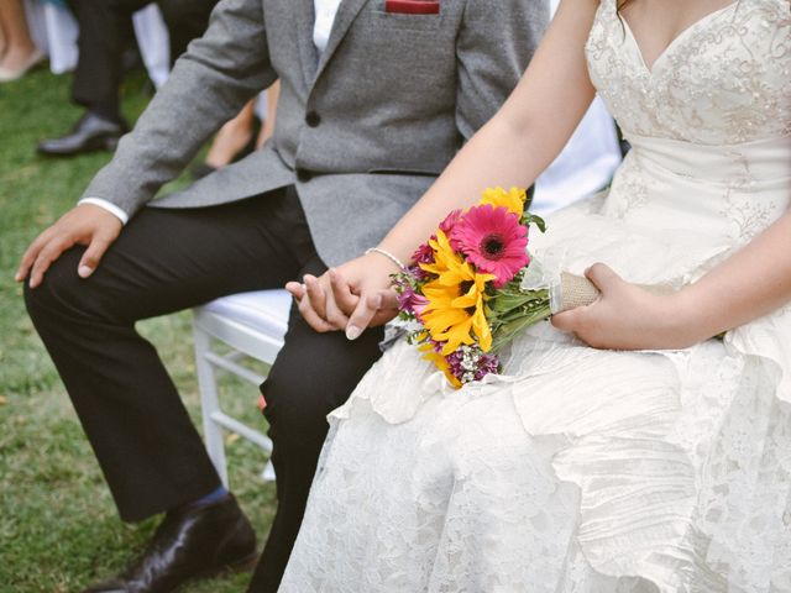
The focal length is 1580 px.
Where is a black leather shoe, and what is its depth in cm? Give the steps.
Pixel: (85, 137)
Edge pixels: (38, 151), (125, 126)
Size in the image = √((125 - 38)² + (151 - 126)²) = 91 px
Real size ≈ 26.4 cm
Distance = focal length × real size / size in the image = 1580 × 26.4 / 91 = 458.4 cm
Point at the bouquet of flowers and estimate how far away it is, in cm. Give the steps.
Pixel: (478, 287)
Edge pixels: (434, 363), (525, 195)
Size in the image = √((525 - 434)² + (363 - 195)²) = 191 px
Real size ≈ 22.5 cm
Distance = focal length × real size / size in the image = 1580 × 22.5 / 191 = 186.1 cm
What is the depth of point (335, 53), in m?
2.267
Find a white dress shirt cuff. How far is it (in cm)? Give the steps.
Pixel: (106, 208)
Edge pixels: (83, 198), (127, 218)
Size in the image = √((127 - 83)² + (218 - 198)²) = 48 px
Real size ≈ 7.2 cm
Distance = focal length × real size / size in the image = 1580 × 7.2 / 48 = 237.0 cm
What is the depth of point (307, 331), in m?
2.102
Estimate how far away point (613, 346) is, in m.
1.819
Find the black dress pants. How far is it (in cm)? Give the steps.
Pixel: (143, 383)
Edge pixels: (143, 209), (277, 583)
Size in the image = √((277 - 143)² + (583 - 209)²) = 397 px
Real size ≈ 58.9 cm
Distance = focal length × real size / size in the image = 1580 × 58.9 / 397 = 234.4 cm
